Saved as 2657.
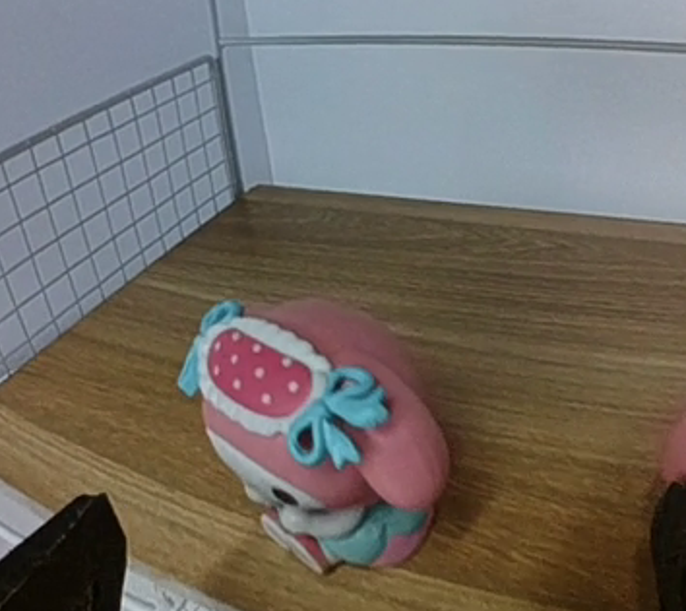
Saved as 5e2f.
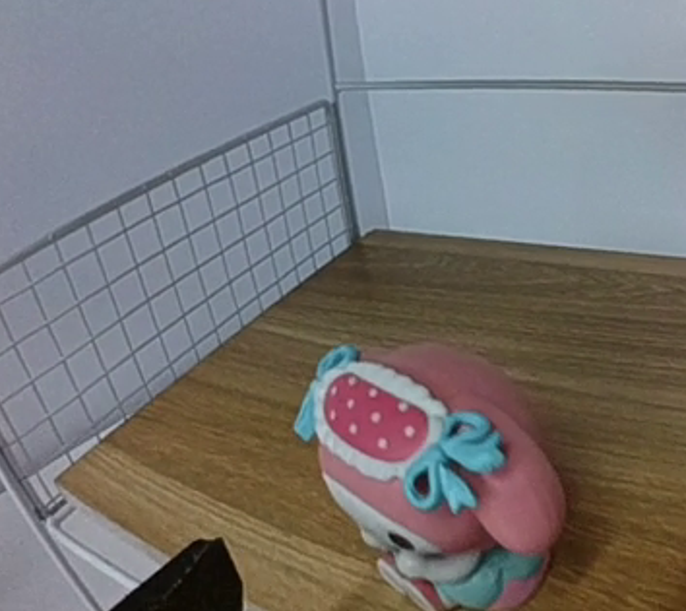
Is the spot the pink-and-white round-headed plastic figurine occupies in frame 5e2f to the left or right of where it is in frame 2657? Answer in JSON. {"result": "right"}
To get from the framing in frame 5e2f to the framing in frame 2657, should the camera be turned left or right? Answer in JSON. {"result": "right"}
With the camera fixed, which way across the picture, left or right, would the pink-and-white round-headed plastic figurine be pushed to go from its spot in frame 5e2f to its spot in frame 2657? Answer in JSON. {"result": "left"}
